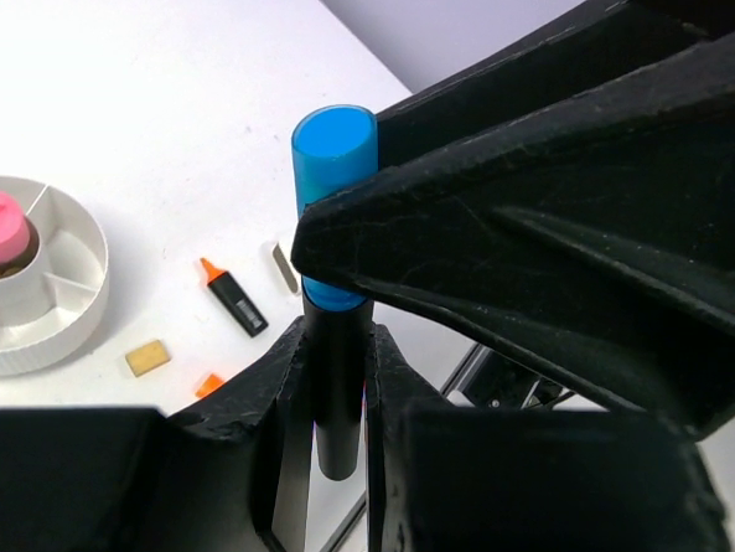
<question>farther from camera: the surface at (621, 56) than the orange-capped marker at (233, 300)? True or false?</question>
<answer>false</answer>
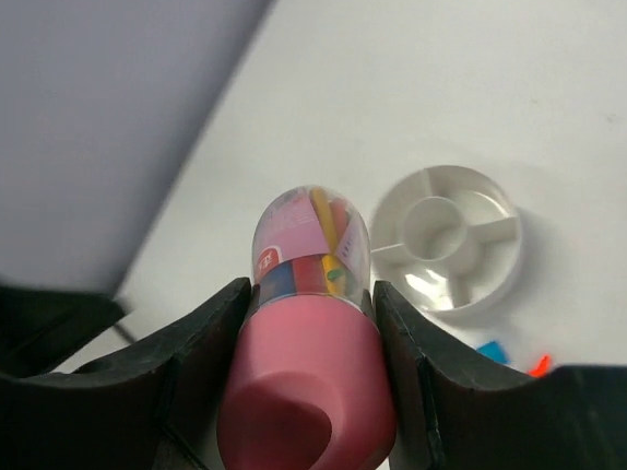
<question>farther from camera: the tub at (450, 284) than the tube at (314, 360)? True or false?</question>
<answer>true</answer>
